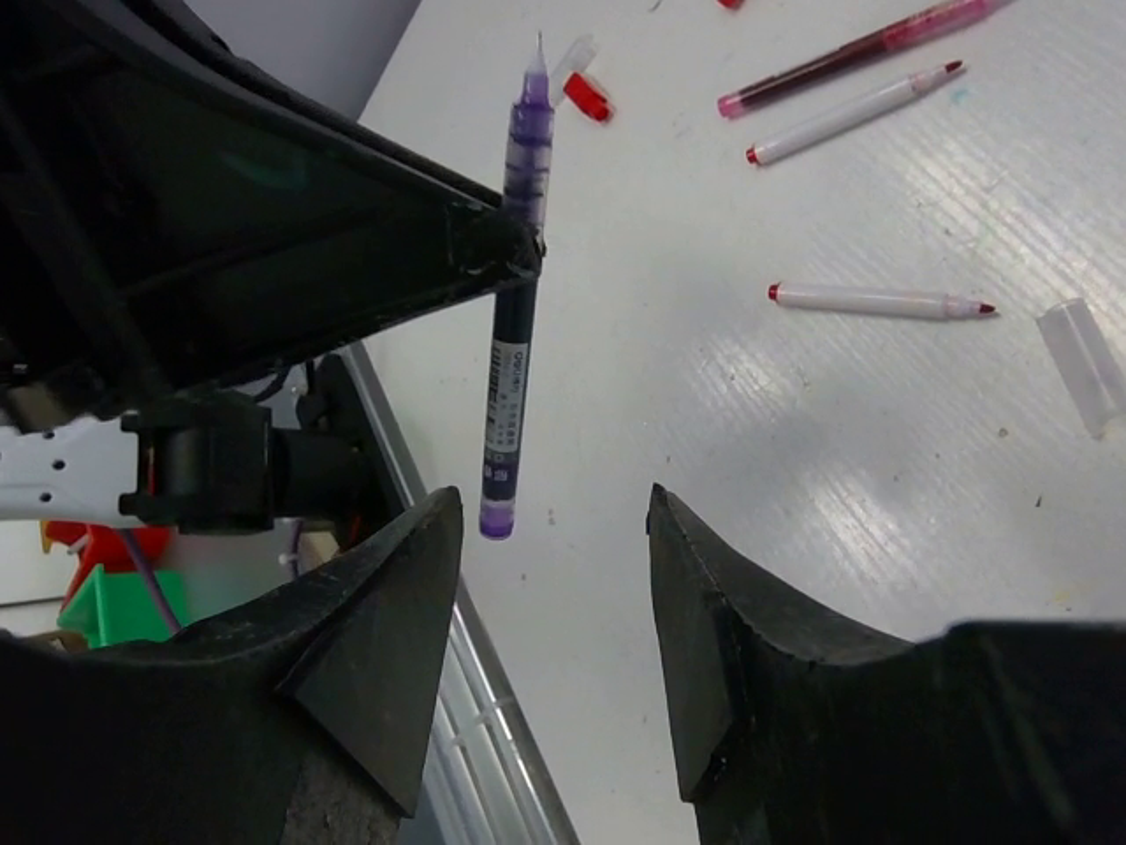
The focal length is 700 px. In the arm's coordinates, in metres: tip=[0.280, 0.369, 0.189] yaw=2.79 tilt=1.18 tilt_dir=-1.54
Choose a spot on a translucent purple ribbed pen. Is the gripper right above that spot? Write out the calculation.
Translucent purple ribbed pen: pixel (533, 118)
Spot straight below the gripper: (859, 516)
Gap right in the picture ≈ 0.011 m, after correcting for the viewing angle (in raw pixels, the point is left of the landing spot)
Gap up in the picture ≈ 0.078 m
Picture right, in the arm's axes = (cos(yaw), sin(yaw)) = (cos(2.79), sin(2.79)) = (-0.939, 0.344)
Picture up, in the arm's axes = (-sin(yaw), cos(yaw)) = (-0.344, -0.939)
Move = gap right * picture right + gap up * picture up = 0.011 * (-0.939, 0.344) + 0.078 * (-0.344, -0.939) = (-0.037, -0.069) m
New position = tip + move = (0.280, 0.369) + (-0.037, -0.069) = (0.243, 0.300) m
Distance to move = sqrt((-0.037)^2 + (-0.069)^2) = 0.078 m
Lined up (within 0.02 m)? 0.078 >= 0.02, so no
